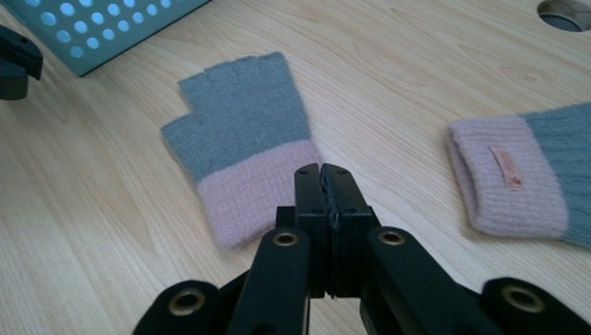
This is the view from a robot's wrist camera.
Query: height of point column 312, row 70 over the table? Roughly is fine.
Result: around 0 millimetres
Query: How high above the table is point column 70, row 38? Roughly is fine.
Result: around 34 millimetres
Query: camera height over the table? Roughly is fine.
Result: around 188 millimetres
